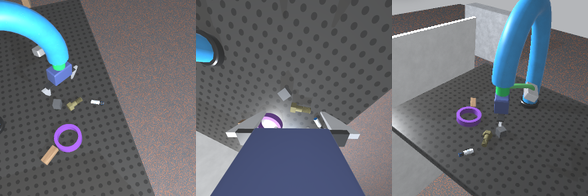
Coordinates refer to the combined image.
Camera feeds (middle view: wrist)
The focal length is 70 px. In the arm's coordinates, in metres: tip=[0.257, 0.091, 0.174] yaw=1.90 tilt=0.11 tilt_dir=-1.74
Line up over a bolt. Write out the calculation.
Bolt: pixel (299, 108)
Where the gripper would land: (297, 94)
Offset right in the image ≈ 0.010 m
Offset up in the image ≈ -0.037 m
Image right, in the arm's axes = (cos(yaw), sin(yaw)) = (cos(1.90), sin(1.90)) = (-0.323, 0.946)
Image up, in the arm's axes = (-sin(yaw), cos(yaw)) = (-0.946, -0.323)
Move = offset right × image right + offset up × image up = 0.010 × (-0.323, 0.946) + (-0.037) × (-0.946, -0.323) = (0.032, 0.021) m
Target = tip + move = (0.257, 0.091) + (0.032, 0.021) = (0.289, 0.112) m
Distance to move = √(0.032² + 0.021²) = 0.038 m
Lined up to begin with (within 0.02 m)? 0.038 ≥ 0.02, so no
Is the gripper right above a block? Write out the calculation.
Block: pixel (284, 93)
Where the gripper would land: (297, 94)
Offset right in the image ≈ -0.033 m
Offset up in the image ≈ 0.012 m
Image right, in the arm's axes = (cos(yaw), sin(yaw)) = (cos(1.90), sin(1.90)) = (-0.323, 0.946)
Image up, in the arm's axes = (-sin(yaw), cos(yaw)) = (-0.946, -0.323)
Move = offset right × image right + offset up × image up = -0.033 × (-0.323, 0.946) + 0.012 × (-0.946, -0.323) = (-0.001, -0.035) m
Target = tip + move = (0.257, 0.091) + (-0.001, -0.035) = (0.256, 0.056) m
Distance to move = √((-0.001)² + (-0.035)²) = 0.035 m
Lined up (within 0.02 m)? 0.035 ≥ 0.02, so no
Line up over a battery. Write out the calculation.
Battery: pixel (318, 123)
Where the gripper would land: (297, 94)
Offset right in the image ≈ 0.075 m
Offset up in the image ≈ -0.095 m
Image right, in the arm's axes = (cos(yaw), sin(yaw)) = (cos(1.90), sin(1.90)) = (-0.323, 0.946)
Image up, in the arm's axes = (-sin(yaw), cos(yaw)) = (-0.946, -0.323)
Move = offset right × image right + offset up × image up = 0.075 × (-0.323, 0.946) + (-0.095) × (-0.946, -0.323) = (0.066, 0.102) m
Target = tip + move = (0.257, 0.091) + (0.066, 0.102) = (0.323, 0.193) m
Distance to move = √(0.066² + 0.102²) = 0.121 m
Lined up to begin with (within 0.02 m)? 0.121 ≥ 0.02, so no
